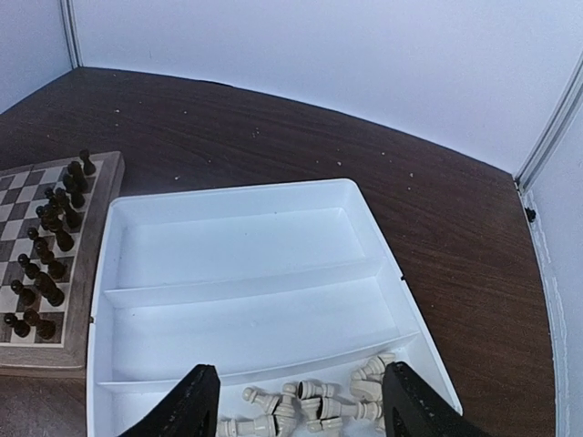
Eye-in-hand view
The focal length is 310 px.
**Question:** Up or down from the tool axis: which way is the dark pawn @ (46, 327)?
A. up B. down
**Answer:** B

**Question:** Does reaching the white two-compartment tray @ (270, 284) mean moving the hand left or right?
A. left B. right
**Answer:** A

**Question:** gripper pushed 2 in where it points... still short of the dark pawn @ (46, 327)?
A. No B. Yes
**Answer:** B

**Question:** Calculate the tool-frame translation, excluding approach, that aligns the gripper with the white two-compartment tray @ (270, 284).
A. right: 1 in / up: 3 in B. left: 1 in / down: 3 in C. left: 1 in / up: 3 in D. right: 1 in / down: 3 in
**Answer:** B

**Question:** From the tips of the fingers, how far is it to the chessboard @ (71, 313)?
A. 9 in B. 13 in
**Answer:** A

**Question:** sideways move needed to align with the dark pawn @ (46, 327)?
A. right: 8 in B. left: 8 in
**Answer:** B

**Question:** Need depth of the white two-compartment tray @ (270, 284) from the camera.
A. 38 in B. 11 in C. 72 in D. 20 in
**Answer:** B

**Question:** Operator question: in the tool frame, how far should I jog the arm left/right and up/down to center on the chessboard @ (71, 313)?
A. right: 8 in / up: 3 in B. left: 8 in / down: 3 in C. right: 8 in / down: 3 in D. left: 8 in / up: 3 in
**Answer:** B

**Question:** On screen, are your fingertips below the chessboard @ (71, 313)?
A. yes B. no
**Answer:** A

